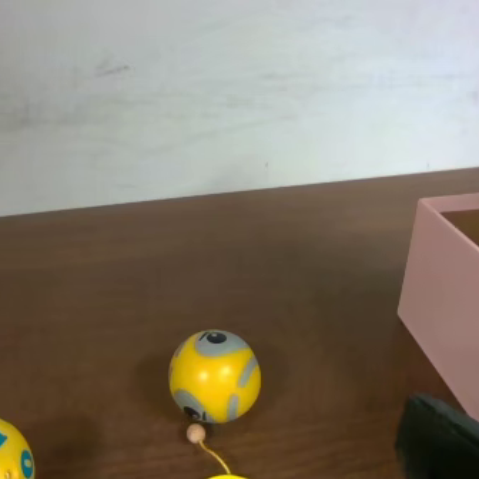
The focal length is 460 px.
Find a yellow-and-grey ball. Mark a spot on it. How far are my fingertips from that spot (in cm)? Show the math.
Where the fingertips would meet: pixel (178, 421), depth ~ 9.5 cm
Yellow-and-grey ball: pixel (214, 369), depth ~ 26.7 cm
Ahead = object depth - fingertip depth = 26.7 - 9.5 = 17.2 cm
Right of the fingertips ~ 1.9 cm
Down from the fingertips ~ 3.1 cm
Total distance = sqrt(ahead**2 + right**2 + down**2) = sqrt(17.2**2 + 1.9**2 + 3.1**2) = 17.6 cm
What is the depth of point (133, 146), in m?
0.59
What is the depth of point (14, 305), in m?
0.44
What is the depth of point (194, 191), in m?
0.62
